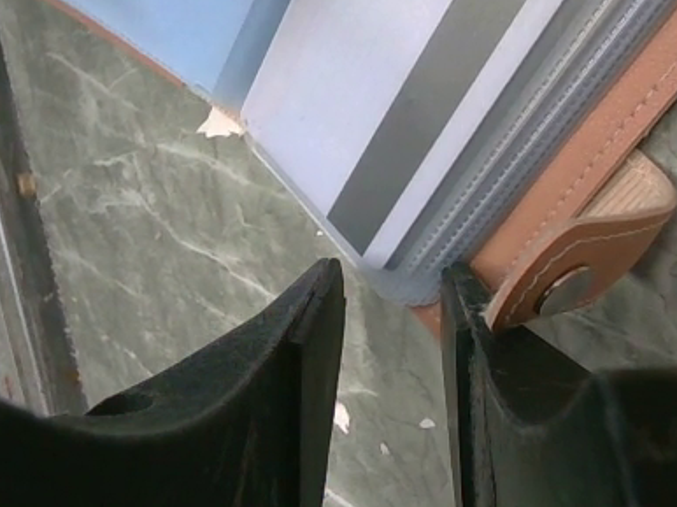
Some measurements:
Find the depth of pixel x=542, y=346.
9.3 cm

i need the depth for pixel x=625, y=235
10.9 cm

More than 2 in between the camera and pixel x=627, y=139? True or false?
true

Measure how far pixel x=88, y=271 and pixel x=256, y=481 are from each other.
20.1 cm

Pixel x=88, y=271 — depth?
26.0 cm

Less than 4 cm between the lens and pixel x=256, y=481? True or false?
false

